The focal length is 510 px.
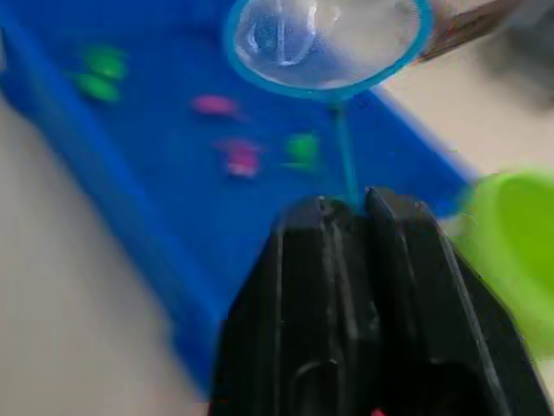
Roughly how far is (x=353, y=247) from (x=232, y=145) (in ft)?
0.975

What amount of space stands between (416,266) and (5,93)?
36.3cm

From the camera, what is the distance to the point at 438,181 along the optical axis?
324mm

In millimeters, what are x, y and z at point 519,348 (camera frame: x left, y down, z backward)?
(-30, 17, -60)

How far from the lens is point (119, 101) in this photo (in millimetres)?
362

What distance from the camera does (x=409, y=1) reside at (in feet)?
0.588

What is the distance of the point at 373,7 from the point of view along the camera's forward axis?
0.182 metres

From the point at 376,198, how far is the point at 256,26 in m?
0.121

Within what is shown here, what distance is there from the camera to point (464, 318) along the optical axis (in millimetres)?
61

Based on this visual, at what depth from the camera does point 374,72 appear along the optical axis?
0.584ft

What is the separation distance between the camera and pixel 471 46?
57.6 cm

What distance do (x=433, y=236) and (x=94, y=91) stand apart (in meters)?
0.326

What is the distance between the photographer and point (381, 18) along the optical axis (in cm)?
18.1

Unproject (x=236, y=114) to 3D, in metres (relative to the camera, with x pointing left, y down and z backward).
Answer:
(0.029, -0.070, -0.381)

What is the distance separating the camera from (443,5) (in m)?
0.547

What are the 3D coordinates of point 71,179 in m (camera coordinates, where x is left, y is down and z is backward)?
(0.128, -0.018, -0.327)
